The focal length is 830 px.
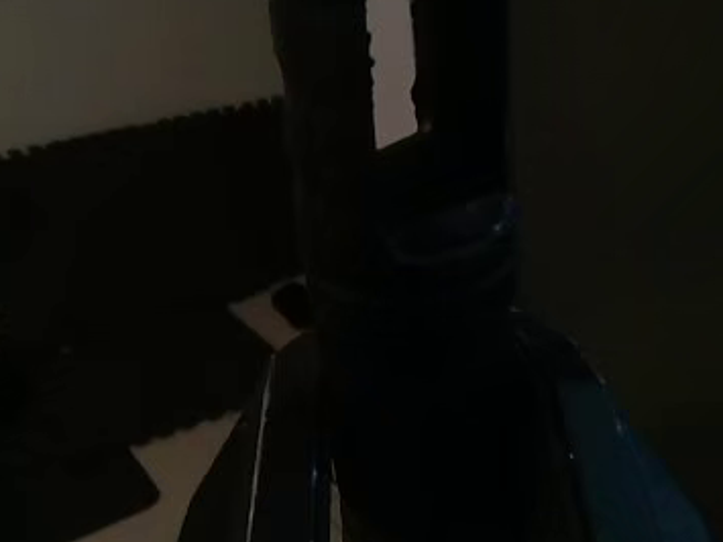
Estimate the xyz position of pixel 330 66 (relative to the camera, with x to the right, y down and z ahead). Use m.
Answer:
(-0.002, -0.016, 0.064)

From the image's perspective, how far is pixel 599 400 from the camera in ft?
0.273

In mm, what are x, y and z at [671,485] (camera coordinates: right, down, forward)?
(27, 19, 76)

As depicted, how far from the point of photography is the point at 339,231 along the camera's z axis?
0.236ft

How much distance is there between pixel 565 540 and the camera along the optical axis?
0.074m

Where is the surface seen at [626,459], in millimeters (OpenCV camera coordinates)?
(24, 17, 76)

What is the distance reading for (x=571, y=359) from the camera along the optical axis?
0.087m

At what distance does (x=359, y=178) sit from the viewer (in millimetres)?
70

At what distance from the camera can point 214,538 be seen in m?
0.072

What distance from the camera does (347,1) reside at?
62 millimetres

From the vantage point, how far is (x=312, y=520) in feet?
0.244

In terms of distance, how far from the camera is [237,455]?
8.1 cm
